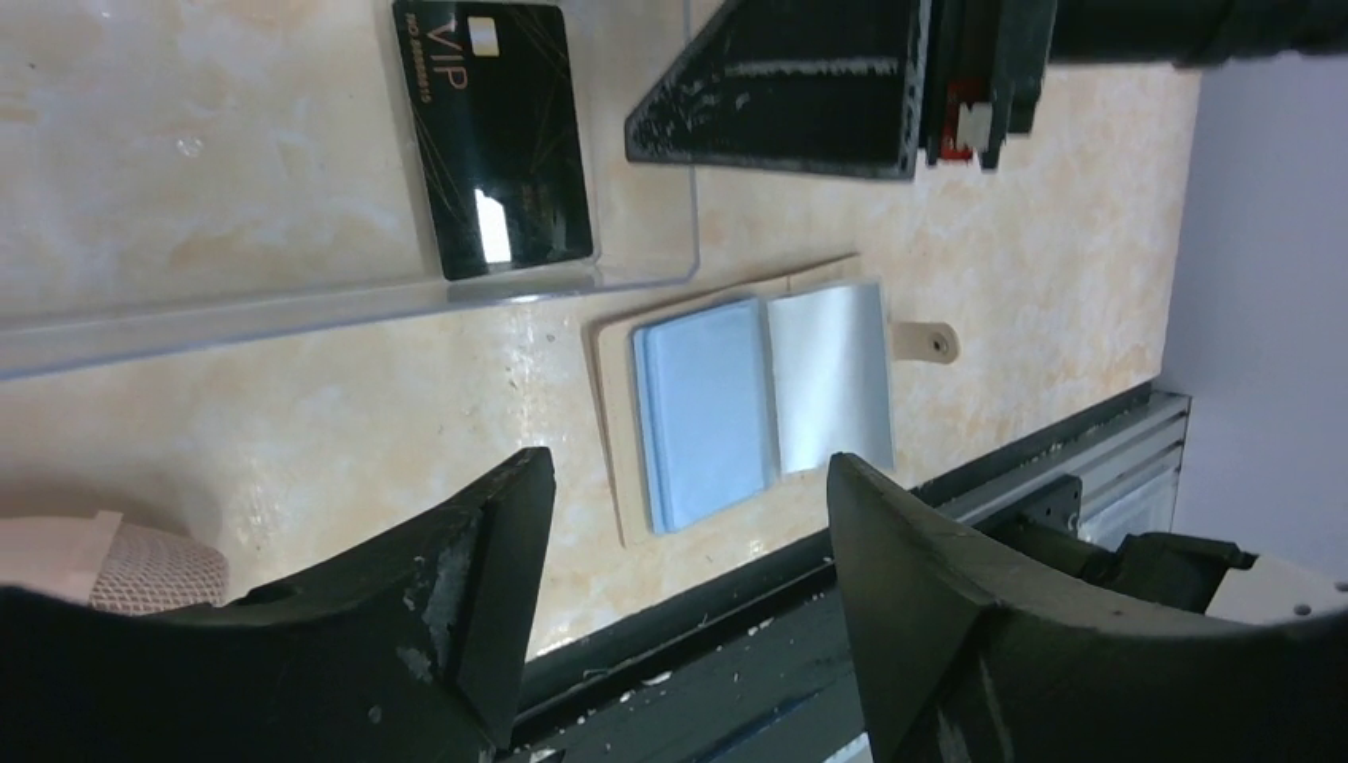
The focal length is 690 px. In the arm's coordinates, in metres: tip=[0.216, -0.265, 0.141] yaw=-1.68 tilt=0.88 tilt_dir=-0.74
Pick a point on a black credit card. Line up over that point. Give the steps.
Black credit card: at (484, 48)
Spot straight below the gripper: (481, 378)
Gap right in the image ≈ 0.004 m
Gap up in the image ≈ 0.111 m
Image right, in the arm's axes = (cos(yaw), sin(yaw)) = (cos(-1.68), sin(-1.68)) = (-0.109, -0.994)
Image up, in the arm's axes = (-sin(yaw), cos(yaw)) = (0.994, -0.109)
Move = gap right · image right + gap up · image up = 0.004 · (-0.109, -0.994) + 0.111 · (0.994, -0.109) = (0.110, -0.016) m
New position = tip + move = (0.216, -0.265) + (0.110, -0.016) = (0.326, -0.281) m
Distance to move = √(0.110² + (-0.016)²) = 0.111 m
Lined up before the move (within 0.02 m)? 0.111 ≥ 0.02, so no
